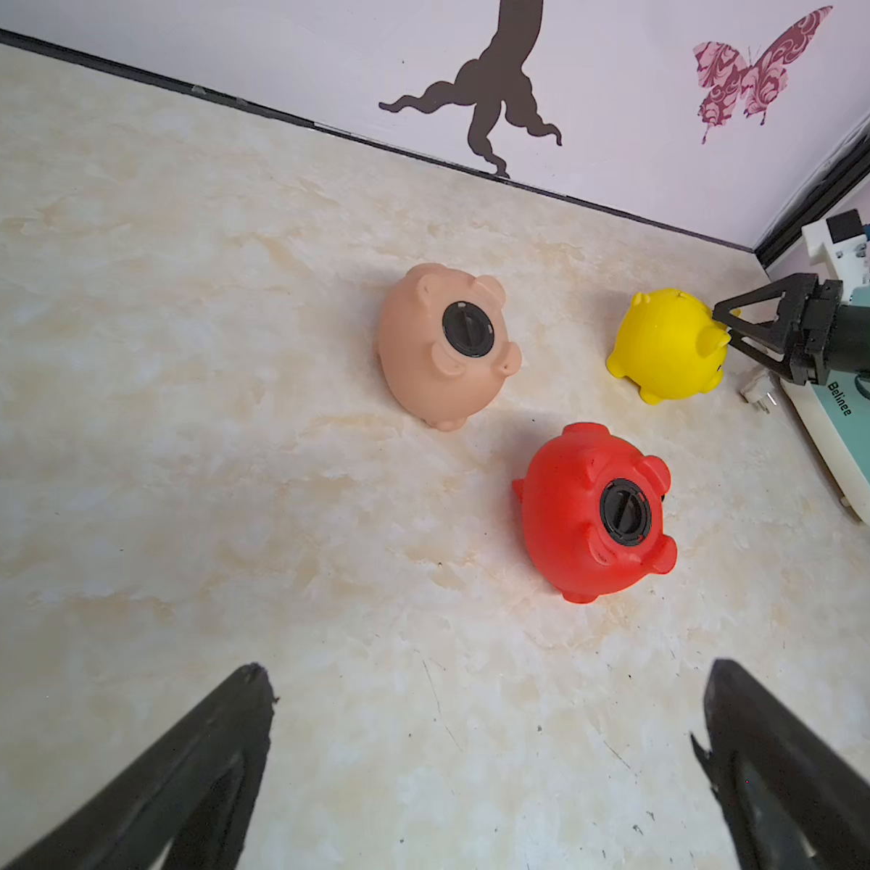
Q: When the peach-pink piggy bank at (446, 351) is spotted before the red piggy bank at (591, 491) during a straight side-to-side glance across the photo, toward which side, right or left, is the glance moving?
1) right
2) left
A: 1)
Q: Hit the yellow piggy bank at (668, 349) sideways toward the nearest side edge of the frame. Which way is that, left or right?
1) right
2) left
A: 1)
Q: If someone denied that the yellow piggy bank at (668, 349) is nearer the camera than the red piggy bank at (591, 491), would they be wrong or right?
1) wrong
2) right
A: 2)
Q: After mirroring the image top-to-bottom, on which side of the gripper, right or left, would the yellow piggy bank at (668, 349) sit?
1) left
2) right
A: 2)
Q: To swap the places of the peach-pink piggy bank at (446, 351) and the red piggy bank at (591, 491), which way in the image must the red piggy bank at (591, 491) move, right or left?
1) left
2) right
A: 1)
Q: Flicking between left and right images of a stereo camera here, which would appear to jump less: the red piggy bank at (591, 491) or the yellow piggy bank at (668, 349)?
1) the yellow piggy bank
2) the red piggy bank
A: 1)
